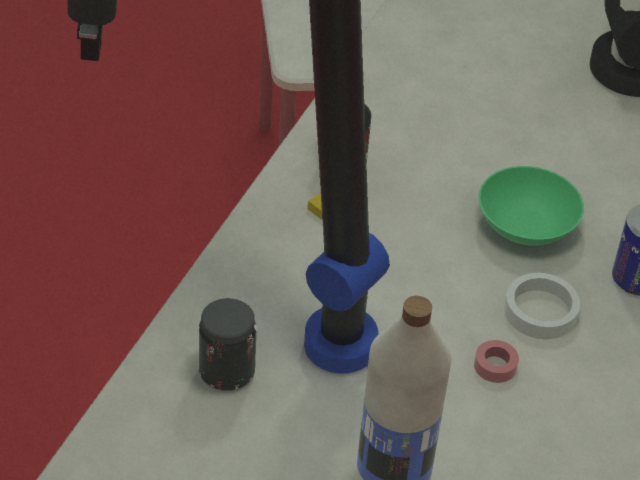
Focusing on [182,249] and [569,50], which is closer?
[569,50]

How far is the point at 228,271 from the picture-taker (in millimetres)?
2048

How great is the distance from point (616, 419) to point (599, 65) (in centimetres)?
66.1

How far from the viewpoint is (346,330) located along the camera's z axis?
1901 mm

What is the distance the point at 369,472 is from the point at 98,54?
2.020ft

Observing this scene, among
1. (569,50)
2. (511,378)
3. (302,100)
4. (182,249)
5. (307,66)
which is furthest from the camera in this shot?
(302,100)

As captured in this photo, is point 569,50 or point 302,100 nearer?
point 569,50

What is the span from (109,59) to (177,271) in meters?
0.700

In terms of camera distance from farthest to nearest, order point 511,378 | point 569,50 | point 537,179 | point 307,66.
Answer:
point 307,66
point 569,50
point 537,179
point 511,378

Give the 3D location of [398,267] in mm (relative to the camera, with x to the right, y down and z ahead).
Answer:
(105, 37, 2070)

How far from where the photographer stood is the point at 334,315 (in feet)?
6.189

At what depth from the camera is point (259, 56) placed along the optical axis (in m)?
3.637

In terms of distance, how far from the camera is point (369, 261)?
184.0cm

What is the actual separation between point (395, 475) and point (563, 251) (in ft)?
1.682

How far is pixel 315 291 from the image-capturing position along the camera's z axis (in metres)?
1.862

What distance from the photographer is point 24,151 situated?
3362 millimetres

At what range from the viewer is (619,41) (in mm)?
2281

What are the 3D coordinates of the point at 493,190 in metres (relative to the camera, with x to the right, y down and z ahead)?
(0.241, -0.069, 2.146)

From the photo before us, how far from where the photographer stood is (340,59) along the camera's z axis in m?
1.632

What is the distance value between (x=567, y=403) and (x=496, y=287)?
8.13 inches

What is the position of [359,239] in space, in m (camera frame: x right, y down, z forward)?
(0.046, -0.001, 1.803)

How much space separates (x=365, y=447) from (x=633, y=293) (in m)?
0.508
